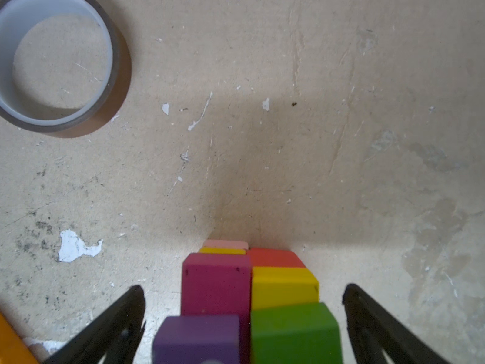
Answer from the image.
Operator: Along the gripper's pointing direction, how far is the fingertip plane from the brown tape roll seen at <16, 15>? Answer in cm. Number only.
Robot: 10.9
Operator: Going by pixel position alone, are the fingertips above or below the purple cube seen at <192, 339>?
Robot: Above
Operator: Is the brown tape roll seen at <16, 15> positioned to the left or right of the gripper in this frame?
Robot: left
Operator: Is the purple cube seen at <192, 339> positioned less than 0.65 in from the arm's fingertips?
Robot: No
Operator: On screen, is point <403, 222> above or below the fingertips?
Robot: Above
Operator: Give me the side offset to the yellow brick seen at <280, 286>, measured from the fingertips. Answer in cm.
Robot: 1.7 right
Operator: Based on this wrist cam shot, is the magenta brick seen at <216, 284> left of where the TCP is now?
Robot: Yes
